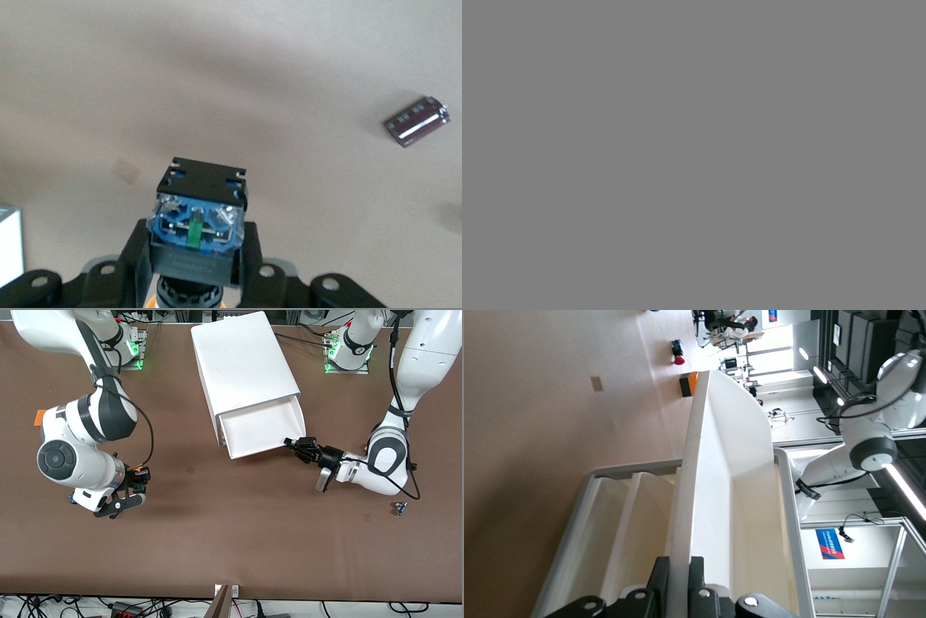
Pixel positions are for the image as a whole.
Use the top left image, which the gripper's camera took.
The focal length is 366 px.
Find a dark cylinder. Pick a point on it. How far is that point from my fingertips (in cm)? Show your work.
Where the fingertips would meet: pixel (199, 241), depth ≈ 16.4 cm
Dark cylinder: pixel (418, 121), depth ≈ 34.9 cm
Ahead = object depth − fingertip depth = 34.9 − 16.4 = 18.5 cm
Right of the fingertips ≈ 19.9 cm
Down from the fingertips ≈ -4.7 cm
Straight-line distance = √(ahead² + right² + down²) = √(18.5² + 19.9² + (-4.7)²) = 27.6 cm
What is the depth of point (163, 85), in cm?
39.4
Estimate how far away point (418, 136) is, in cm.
35.5
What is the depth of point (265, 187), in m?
0.409
